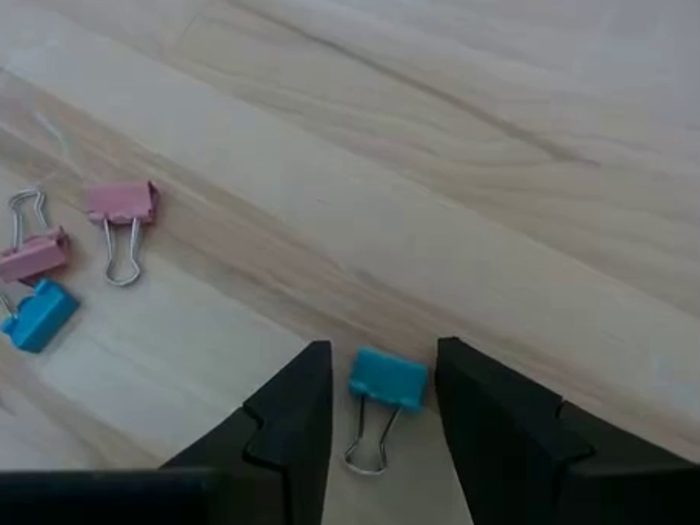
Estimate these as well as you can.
Q: How far is the spot at pixel x=433, y=478 from the spot at pixel x=671, y=185? (Unit: cm) Round it.
A: 9 centimeters
Q: Range to the spot at pixel x=422, y=200? (Unit: cm) Round it.
A: 12 centimeters
Q: how far away is the spot at pixel x=526, y=434 from the camera in this shot
(Unit: cm) Round it.
A: 6 centimeters
Q: What depth would a depth sensor at the camera report for the spot at pixel x=291, y=291? (Unit: cm) Round it.
A: 11 centimeters
Q: Is the spot at pixel x=603, y=333 nearer than 30 centimeters to the camera or not?
A: Yes
Q: please estimate depth for the spot at pixel x=366, y=170
(Unit: cm) Round it.
A: 12 centimeters
